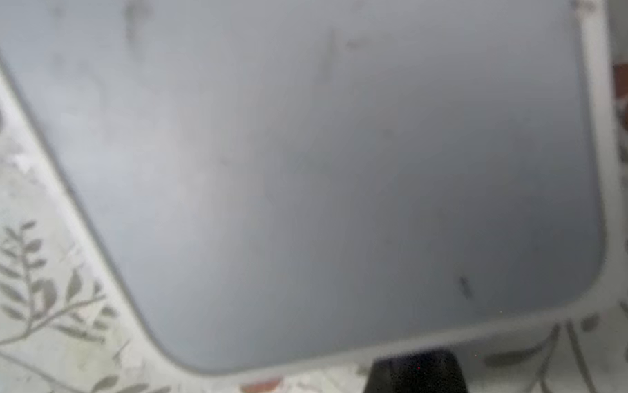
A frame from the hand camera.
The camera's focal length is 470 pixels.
(1) What depth would a depth sensor at the camera report for the spot at x=91, y=285? (in millimetres) A rough figure will do.
Solution: 106 millimeters.
(2) Do you think the spot at x=624, y=19 or the spot at x=392, y=369 is closer to the camera?
Solution: The spot at x=624, y=19.
(3) Report the depth value at the spot at x=575, y=362. (in millimetres) A rough figure will do.
Solution: 93 millimeters.
